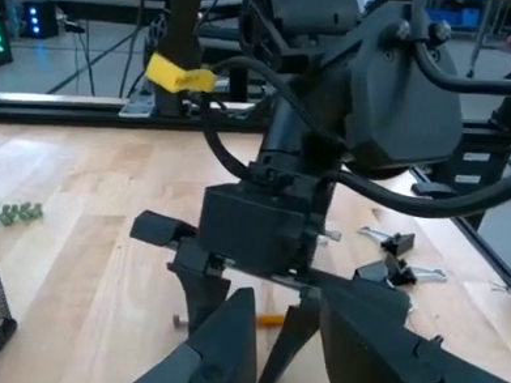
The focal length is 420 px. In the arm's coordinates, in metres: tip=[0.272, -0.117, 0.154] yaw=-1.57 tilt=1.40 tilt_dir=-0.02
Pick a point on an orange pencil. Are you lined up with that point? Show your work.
Orange pencil: at (272, 319)
Going straight down, the gripper lands: below the picture
Gap right in the picture ≈ 0.026 m
Gap up in the picture ≈ 0.170 m
Picture right, in the arm's axes = (cos(yaw), sin(yaw)) = (cos(-1.57), sin(-1.57)) = (0.001, -1.000)
Picture up, in the arm's axes = (-sin(yaw), cos(yaw)) = (1.000, 0.001)
Move = gap right · picture right + gap up · picture up = 0.026 · (0.001, -1.000) + 0.170 · (1.000, 0.001) = (0.170, -0.026) m
Goal = tip + move = (0.272, -0.117) + (0.170, -0.026) = (0.442, -0.143) m
Distance to move = √(0.170² + (-0.026)²) = 0.172 m
Lined up (within 0.02 m)? 0.172 ≥ 0.02, so no
